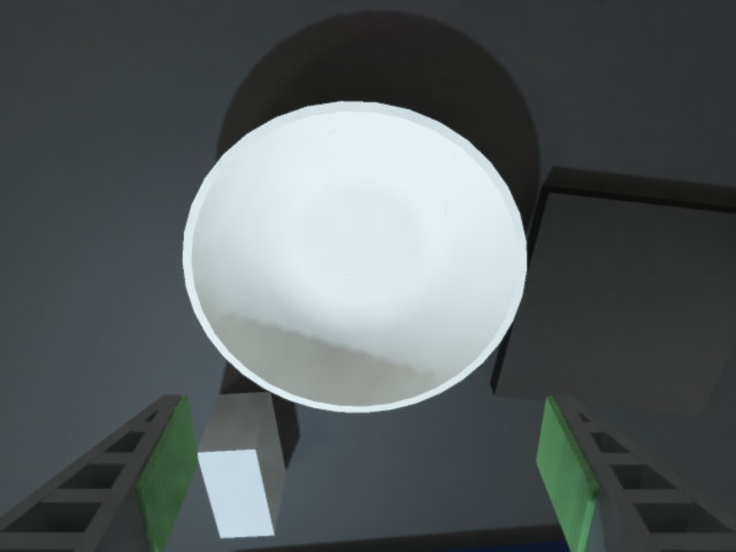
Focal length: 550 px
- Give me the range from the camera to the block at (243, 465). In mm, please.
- 225 mm
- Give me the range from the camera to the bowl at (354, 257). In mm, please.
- 220 mm
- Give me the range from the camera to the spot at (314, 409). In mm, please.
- 259 mm
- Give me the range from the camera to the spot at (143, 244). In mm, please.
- 222 mm
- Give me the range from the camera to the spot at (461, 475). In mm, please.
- 277 mm
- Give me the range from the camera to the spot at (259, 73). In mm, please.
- 193 mm
